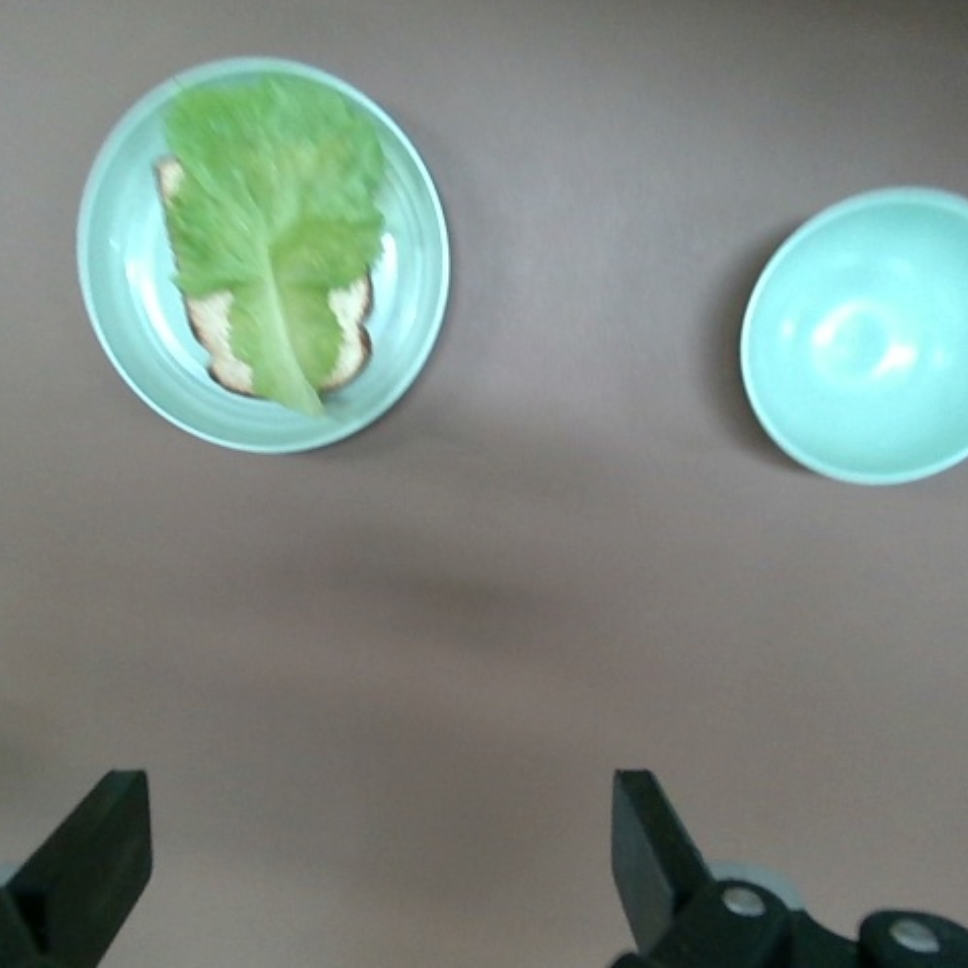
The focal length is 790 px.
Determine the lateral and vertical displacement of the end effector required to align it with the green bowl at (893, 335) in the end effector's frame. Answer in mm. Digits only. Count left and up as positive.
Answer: (-249, 120)
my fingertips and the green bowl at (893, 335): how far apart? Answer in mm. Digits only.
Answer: 374
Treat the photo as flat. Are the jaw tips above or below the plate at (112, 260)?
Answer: below
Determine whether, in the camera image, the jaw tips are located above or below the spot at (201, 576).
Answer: below
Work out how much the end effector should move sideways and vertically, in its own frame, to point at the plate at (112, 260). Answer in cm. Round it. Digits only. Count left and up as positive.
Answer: (17, 16)
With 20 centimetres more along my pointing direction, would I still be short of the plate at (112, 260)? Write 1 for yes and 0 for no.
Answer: 1
